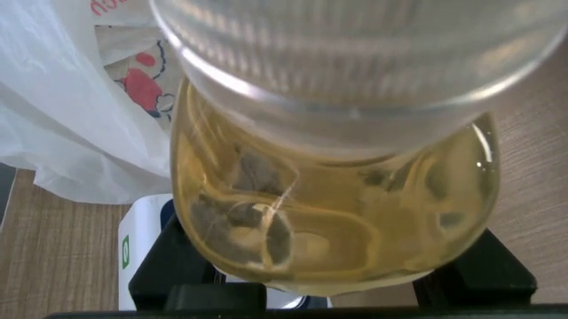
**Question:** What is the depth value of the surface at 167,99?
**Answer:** 0.274 meters

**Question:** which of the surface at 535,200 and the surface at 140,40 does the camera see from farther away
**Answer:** The surface at 535,200

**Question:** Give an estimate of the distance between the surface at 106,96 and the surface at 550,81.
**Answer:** 0.449 meters

